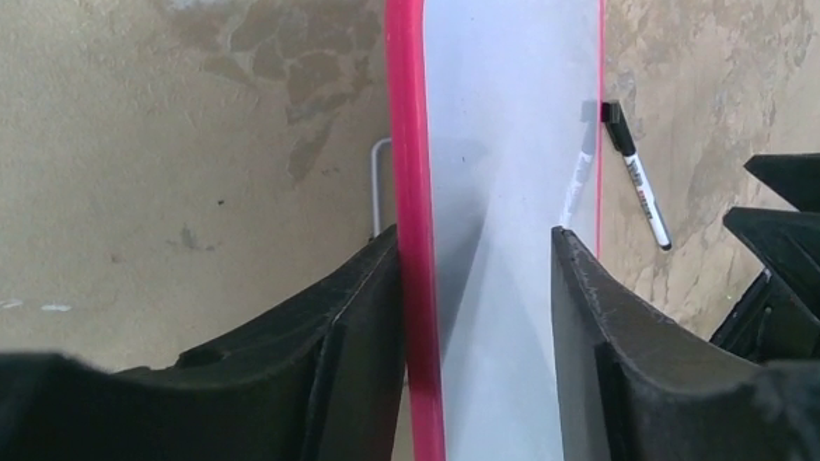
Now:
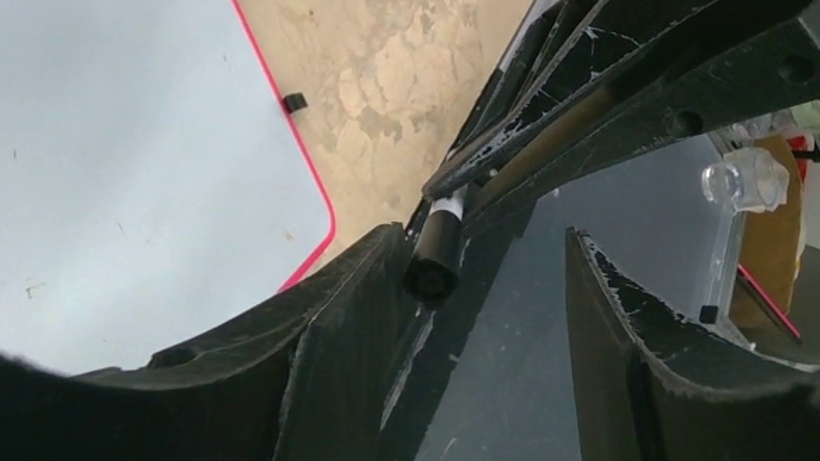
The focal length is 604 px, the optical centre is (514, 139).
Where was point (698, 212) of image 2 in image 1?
out of view
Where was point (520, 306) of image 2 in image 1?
out of view
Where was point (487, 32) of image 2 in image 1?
hidden
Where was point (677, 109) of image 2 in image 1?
moved
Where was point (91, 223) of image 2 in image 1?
out of view
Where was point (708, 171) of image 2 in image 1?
out of view
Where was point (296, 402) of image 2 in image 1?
on the gripper
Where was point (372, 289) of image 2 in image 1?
on the gripper
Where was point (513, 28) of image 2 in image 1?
hidden
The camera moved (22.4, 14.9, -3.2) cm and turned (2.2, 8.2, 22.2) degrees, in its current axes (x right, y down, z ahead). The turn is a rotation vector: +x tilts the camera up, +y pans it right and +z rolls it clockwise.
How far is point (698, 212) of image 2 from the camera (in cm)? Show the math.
In image 1: out of view, so can't triangulate
Estimated depth ~ 95.2 cm
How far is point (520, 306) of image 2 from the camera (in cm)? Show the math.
In image 1: out of view, so can't triangulate
Estimated depth ~ 63.6 cm
